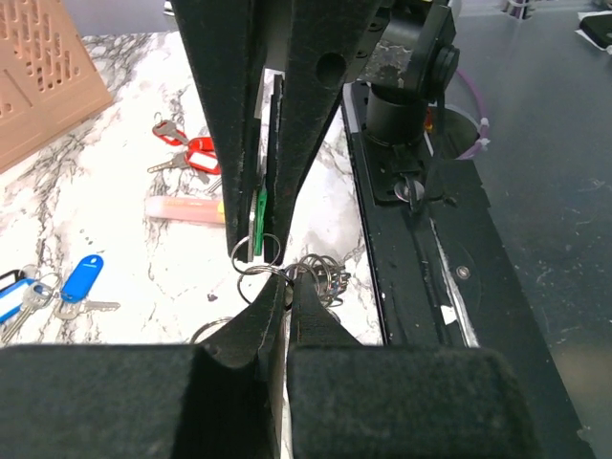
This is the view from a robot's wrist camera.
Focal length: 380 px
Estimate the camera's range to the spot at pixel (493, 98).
18.4 inches.
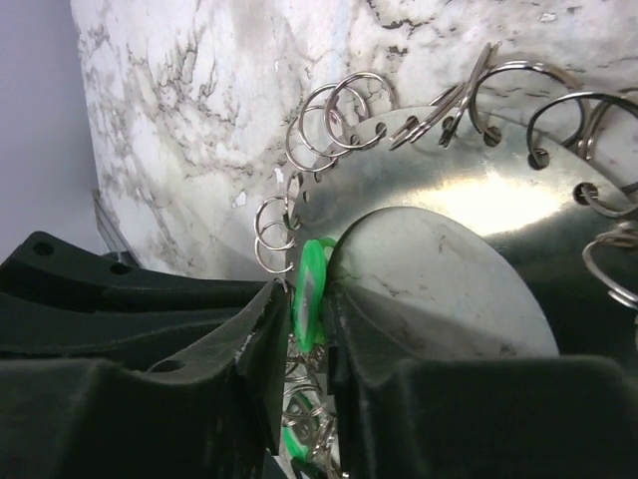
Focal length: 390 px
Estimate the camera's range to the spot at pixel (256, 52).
6.5 inches.
